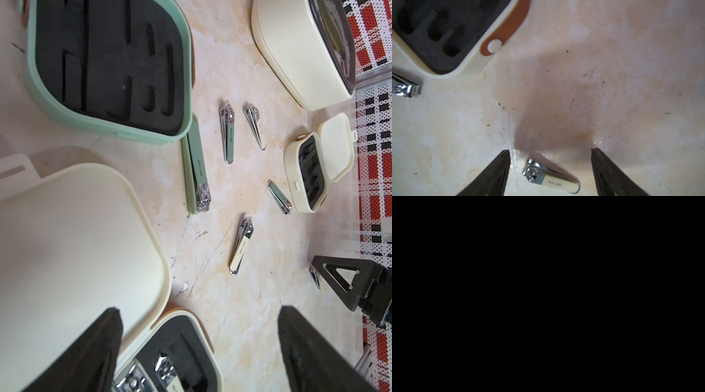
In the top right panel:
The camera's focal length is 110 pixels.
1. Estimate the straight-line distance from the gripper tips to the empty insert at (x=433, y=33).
~13.1 centimetres
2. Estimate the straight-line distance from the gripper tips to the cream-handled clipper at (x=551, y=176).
~2.0 centimetres
